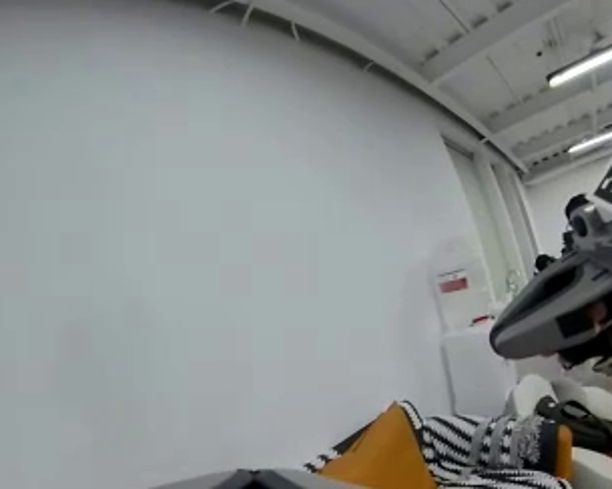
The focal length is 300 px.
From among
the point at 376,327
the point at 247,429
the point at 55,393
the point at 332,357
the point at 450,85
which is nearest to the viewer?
the point at 55,393

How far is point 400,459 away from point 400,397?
1.811ft

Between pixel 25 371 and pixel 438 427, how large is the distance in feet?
4.64

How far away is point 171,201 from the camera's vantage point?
0.89 m

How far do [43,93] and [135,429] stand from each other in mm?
1068

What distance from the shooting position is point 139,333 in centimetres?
67.2

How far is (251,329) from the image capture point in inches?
35.94

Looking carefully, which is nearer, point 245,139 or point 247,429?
point 247,429

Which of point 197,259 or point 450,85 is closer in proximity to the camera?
point 197,259

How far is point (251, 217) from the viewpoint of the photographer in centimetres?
108.2

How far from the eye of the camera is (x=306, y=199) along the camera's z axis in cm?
131.3

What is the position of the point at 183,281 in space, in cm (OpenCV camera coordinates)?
(-35.0, 9.8, 81.8)

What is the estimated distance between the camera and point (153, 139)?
93.2 centimetres

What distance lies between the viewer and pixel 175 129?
1.01m

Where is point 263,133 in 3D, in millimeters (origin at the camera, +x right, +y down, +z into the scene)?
(-166, -479, 1300)

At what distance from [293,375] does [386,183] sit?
1305mm

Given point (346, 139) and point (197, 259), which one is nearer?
point (197, 259)

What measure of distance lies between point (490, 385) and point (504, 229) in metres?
2.26

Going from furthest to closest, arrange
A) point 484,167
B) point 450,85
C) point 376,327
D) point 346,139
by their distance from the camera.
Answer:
1. point 484,167
2. point 450,85
3. point 346,139
4. point 376,327

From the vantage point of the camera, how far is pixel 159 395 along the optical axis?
0.64 meters

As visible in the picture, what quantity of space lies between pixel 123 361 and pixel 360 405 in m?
0.93

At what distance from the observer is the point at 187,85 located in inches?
44.46

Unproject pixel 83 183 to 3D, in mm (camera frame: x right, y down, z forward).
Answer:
(-607, -207, 719)
